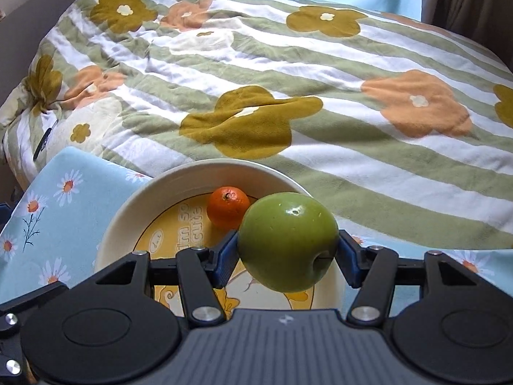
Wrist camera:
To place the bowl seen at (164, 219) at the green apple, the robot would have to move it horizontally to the right in the image.
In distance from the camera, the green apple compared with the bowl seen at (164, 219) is closer.
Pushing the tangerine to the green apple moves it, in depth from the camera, closer
